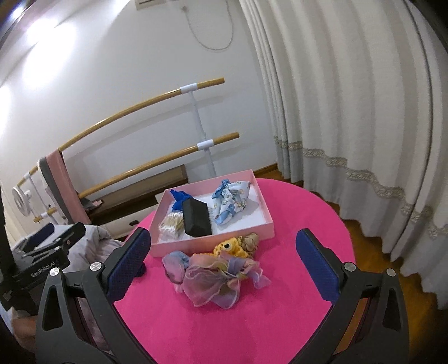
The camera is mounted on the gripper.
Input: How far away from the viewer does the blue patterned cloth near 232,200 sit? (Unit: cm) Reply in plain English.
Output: Roughly 42.0 cm.
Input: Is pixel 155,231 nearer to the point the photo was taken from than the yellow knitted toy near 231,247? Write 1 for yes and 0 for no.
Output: 0
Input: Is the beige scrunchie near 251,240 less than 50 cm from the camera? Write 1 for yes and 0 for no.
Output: 1
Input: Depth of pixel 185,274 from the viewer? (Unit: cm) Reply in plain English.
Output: About 25.1 cm from the camera.
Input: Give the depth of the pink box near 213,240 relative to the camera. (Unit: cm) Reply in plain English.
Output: That's 32.9 cm.
